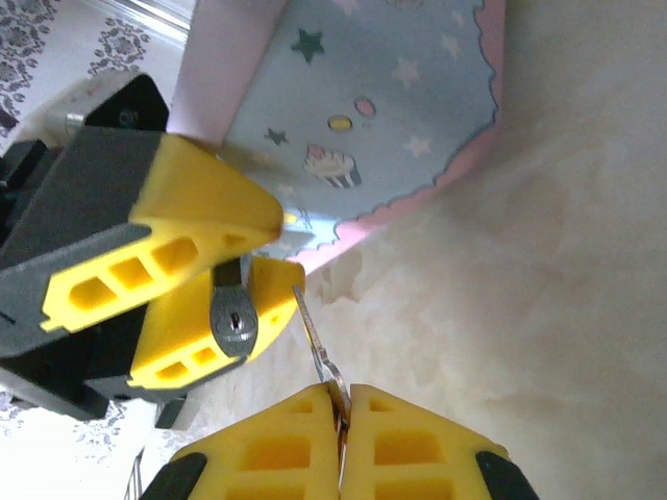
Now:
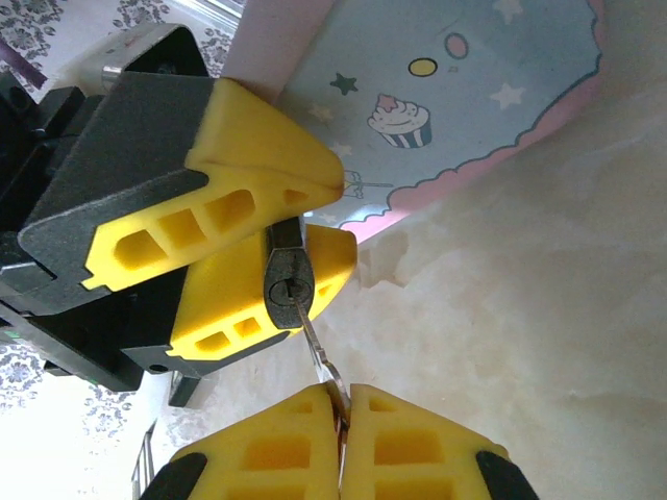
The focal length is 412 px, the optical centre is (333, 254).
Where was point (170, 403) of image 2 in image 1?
[157, 426]
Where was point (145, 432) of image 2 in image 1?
[135, 457]
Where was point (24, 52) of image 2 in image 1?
[7, 84]
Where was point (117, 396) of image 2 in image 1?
[103, 421]
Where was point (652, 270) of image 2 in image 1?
[550, 280]
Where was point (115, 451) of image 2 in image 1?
[104, 477]
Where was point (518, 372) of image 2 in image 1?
[449, 378]
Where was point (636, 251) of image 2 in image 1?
[538, 264]
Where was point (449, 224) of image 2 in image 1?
[395, 242]
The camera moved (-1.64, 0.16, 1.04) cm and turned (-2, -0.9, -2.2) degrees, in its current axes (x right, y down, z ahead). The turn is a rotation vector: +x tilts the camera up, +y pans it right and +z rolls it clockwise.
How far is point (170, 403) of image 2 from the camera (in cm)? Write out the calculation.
In image 1: (157, 426)
Lens distortion: small
With the camera's turn undone = (157, 426) rotated by (2, 0.9, 2.2) degrees = (161, 402)
Parallax in x = 161 - 170 = -9 px, too small to triangulate
Depth: about 46.1 cm
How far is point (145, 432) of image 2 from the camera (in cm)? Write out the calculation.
In image 1: (135, 457)
Lens distortion: small
With the camera's turn undone = (135, 457) rotated by (2, 0.9, 2.2) degrees = (139, 431)
Parallax in x = 139 - 145 = -6 px, too small to triangulate
Depth: about 67.7 cm
